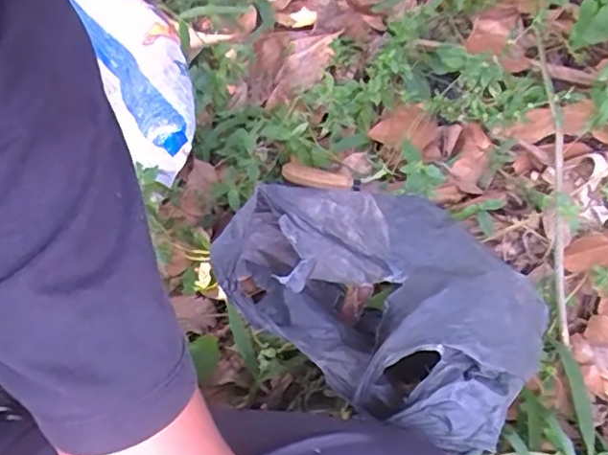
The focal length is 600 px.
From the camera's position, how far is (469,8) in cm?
85.8

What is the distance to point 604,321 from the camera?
0.63m

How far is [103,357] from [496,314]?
1.022 feet

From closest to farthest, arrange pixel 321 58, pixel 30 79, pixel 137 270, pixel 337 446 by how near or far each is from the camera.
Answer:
pixel 30 79 → pixel 137 270 → pixel 337 446 → pixel 321 58

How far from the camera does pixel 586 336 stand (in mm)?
624

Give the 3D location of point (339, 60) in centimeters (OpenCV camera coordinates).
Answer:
(4.8, -22.9, 84.1)

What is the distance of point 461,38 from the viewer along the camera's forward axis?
2.865 feet

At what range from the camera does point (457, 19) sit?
871 mm

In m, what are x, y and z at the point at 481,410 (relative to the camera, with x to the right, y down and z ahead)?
(0.126, 0.130, 0.419)

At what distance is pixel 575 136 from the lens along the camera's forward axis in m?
0.75

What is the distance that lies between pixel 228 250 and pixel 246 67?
0.41 m

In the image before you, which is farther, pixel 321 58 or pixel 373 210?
pixel 321 58

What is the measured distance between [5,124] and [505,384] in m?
0.37

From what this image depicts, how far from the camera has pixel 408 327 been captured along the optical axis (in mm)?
430

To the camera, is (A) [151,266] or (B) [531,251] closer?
(A) [151,266]

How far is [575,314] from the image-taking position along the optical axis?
64.8 cm

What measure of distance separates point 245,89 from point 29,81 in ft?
2.12

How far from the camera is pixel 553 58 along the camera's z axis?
0.83 m

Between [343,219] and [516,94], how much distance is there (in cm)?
40.1

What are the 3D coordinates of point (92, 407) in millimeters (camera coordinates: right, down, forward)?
(-88, 75, 244)

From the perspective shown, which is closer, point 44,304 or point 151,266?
point 44,304

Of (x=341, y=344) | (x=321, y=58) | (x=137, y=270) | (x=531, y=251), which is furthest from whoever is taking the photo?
(x=321, y=58)

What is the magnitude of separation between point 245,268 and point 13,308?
1.033ft
